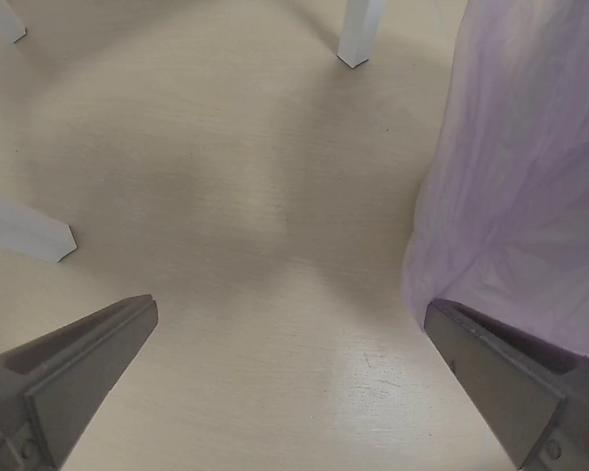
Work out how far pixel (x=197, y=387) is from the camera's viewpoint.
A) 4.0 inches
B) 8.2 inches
B) 8.2 inches
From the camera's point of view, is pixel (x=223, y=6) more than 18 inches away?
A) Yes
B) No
B) No
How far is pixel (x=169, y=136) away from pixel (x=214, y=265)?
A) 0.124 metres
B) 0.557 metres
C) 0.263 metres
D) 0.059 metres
A) 0.124 metres
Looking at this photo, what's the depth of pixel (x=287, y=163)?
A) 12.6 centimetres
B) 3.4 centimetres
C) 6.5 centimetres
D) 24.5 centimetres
D) 24.5 centimetres
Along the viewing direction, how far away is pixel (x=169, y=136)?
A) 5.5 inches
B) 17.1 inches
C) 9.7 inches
C) 9.7 inches
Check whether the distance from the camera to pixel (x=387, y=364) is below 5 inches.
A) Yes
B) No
B) No
